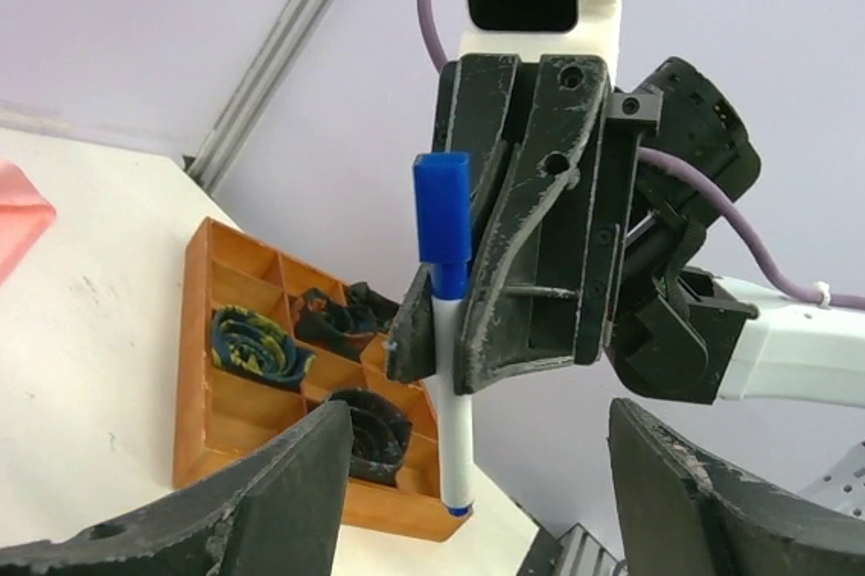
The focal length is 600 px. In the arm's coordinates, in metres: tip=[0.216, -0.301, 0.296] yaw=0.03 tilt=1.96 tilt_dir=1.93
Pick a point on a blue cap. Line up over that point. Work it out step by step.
Blue cap: at (442, 208)
Going straight down, the gripper lands: below the picture
Gap right in the picture ≈ -0.037 m
Gap up in the picture ≈ -0.002 m
Picture right, in the arm's axes = (cos(yaw), sin(yaw)) = (cos(0.03), sin(0.03)) = (1.000, 0.030)
Picture up, in the arm's axes = (-sin(yaw), cos(yaw)) = (-0.030, 1.000)
Move = gap right · picture right + gap up · picture up = -0.037 · (1.000, 0.030) + (-0.002) · (-0.030, 1.000) = (-0.037, -0.003) m
Goal = tip + move = (0.216, -0.301) + (-0.037, -0.003) = (0.179, -0.304) m
Length of the move = √((-0.037)² + (-0.003)²) = 0.037 m
Already lined up (within 0.02 m)? 0.037 ≥ 0.02, so no
